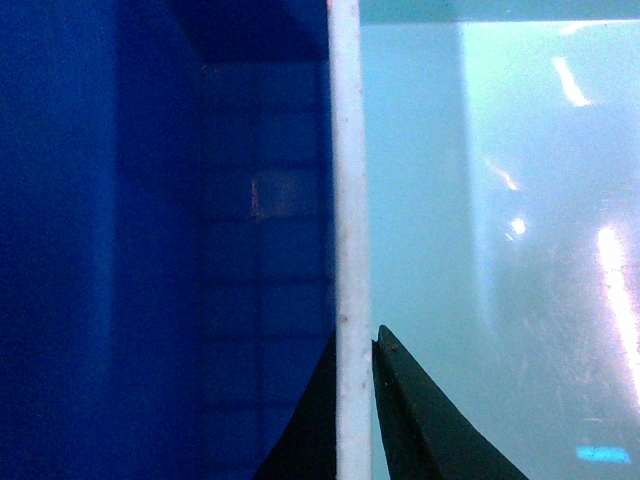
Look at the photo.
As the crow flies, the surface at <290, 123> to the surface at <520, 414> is 16.3 centimetres.
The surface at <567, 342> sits 15.6 centimetres from the camera.
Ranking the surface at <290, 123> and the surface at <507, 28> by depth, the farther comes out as the surface at <290, 123>.
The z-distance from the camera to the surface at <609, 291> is 15.7 centimetres.
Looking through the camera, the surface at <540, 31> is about 16.7 centimetres away.
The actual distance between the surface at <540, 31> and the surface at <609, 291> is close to 10.9 centimetres.
